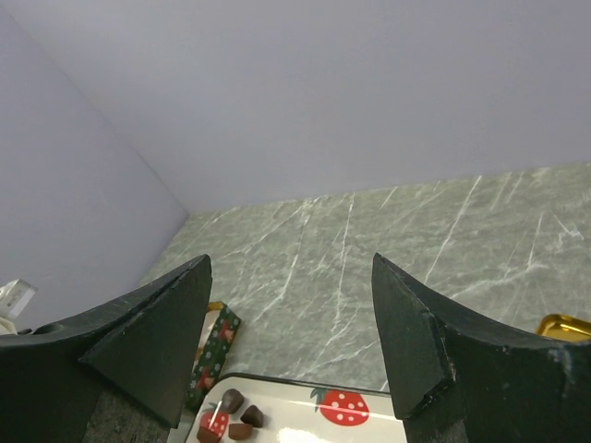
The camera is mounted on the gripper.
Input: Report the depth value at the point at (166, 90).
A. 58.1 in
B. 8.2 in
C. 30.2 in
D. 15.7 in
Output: C.
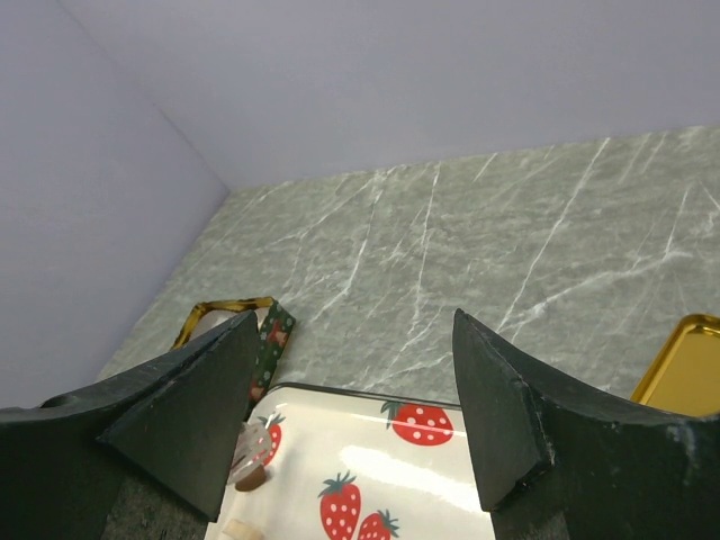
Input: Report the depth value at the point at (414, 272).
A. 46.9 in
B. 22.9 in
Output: B.
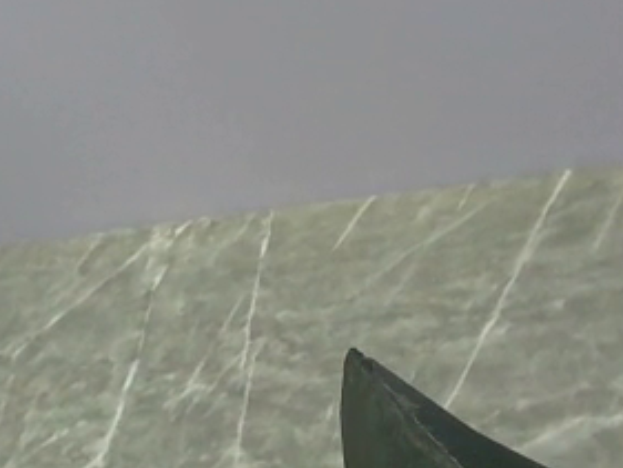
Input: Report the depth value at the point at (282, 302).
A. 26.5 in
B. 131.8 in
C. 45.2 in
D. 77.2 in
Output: A.
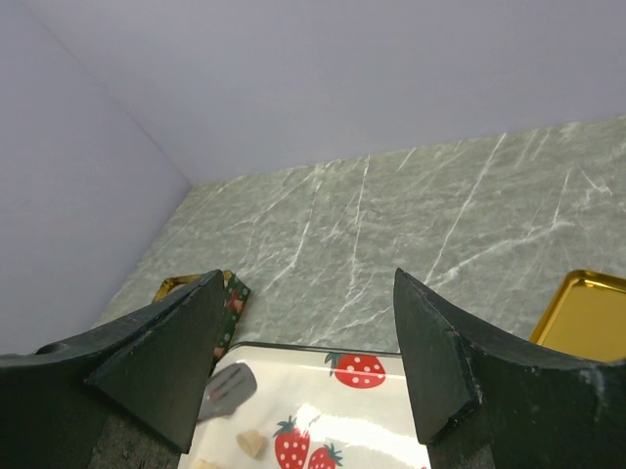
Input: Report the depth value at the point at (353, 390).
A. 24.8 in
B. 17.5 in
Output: B.
